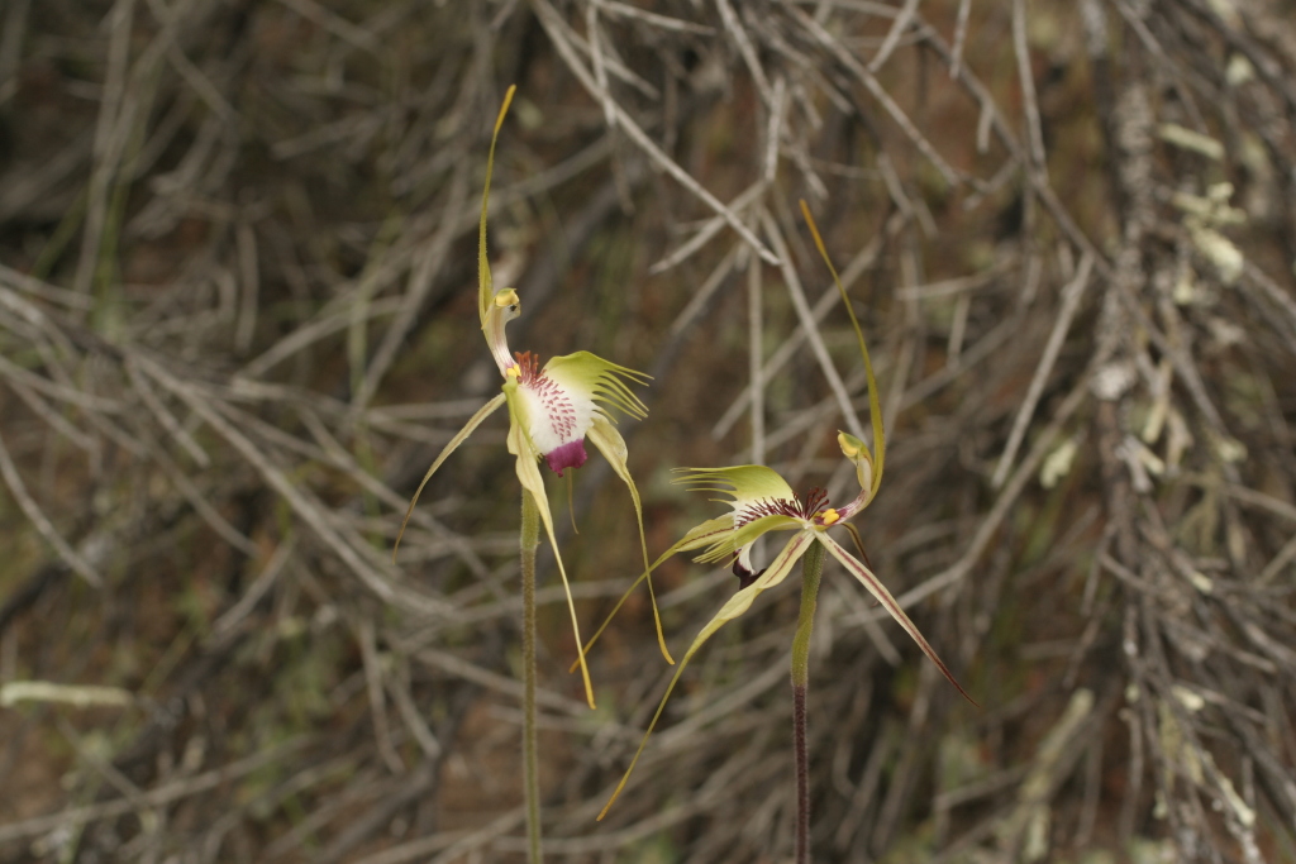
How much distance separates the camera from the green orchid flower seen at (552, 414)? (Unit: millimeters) Approximately 264 mm.
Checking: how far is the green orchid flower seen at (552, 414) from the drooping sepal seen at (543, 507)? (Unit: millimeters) About 24 mm apart.
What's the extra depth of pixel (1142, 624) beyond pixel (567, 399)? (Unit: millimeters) 109 mm behind.
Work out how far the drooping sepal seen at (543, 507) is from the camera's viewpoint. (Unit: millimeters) The drooping sepal seen at (543, 507) sits about 245 mm away.
